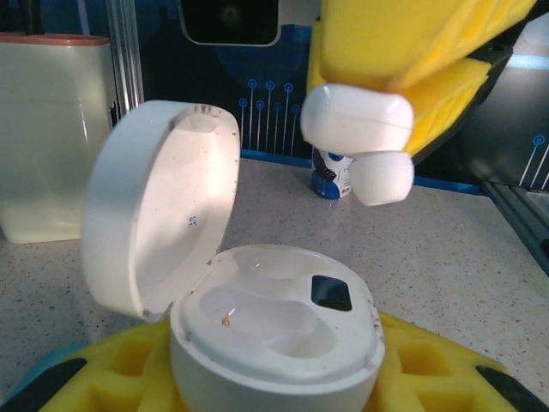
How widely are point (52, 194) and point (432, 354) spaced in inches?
14.90

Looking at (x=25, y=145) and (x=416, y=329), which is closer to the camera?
(x=416, y=329)

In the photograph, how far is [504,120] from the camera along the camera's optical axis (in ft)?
1.84

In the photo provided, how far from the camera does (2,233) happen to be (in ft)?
1.21

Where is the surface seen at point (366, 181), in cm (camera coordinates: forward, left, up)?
(6.7, -1.8, 0.5)

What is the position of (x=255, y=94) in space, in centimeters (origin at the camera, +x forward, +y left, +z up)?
(66.4, 3.8, 22.0)

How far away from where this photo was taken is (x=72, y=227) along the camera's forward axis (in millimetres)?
362

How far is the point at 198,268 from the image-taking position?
3.04 inches

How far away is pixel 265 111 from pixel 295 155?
109 mm

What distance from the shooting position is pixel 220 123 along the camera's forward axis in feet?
0.25

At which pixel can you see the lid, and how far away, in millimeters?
[164,215], 69 millimeters

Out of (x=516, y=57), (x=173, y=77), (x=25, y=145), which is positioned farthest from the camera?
(x=173, y=77)

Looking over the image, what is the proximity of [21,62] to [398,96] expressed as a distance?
0.34 m

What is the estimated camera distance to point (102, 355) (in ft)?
0.21

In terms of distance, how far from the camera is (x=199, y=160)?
79mm

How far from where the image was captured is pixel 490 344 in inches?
10.81

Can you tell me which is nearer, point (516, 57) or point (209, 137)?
point (209, 137)

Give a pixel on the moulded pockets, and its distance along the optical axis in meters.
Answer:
(257, 313), 0.059 meters

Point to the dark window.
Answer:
(330,292)

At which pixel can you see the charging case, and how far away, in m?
(274, 343), 0.054 m

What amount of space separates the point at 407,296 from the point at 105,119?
348 millimetres
